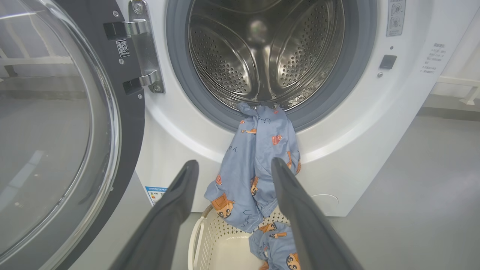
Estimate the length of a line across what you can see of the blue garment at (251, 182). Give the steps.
Physical size ≈ 26.7 cm
Edges: (235, 226), (279, 109)
Apparent size = √((279 - 235)² + (226 - 109)²) = 125 px
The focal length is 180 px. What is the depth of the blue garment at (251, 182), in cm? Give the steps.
Depth = focal length · physical size / apparent size = 180 · 26.7 / 125 = 38.4 cm
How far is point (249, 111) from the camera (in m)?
0.41
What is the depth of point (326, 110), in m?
0.35
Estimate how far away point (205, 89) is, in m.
0.37
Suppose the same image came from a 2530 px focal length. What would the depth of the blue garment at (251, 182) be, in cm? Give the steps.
Depth = focal length · physical size / apparent size = 2530 · 26.7 / 125 = 540.4 cm
